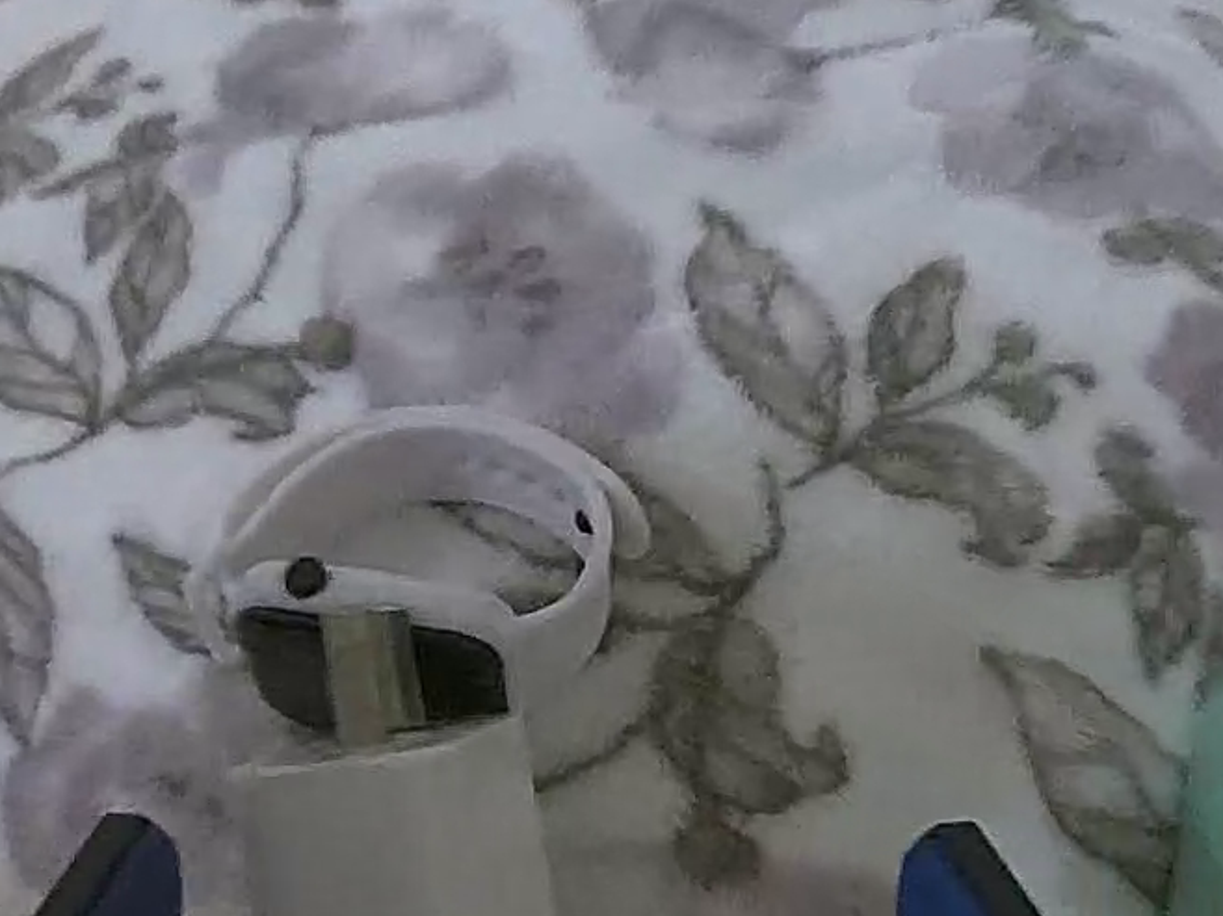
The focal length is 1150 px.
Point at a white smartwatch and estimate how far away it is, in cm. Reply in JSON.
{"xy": [264, 591], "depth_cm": 14.6}
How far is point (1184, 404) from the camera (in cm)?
18.7
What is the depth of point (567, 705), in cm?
16.8
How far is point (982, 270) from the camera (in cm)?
20.3
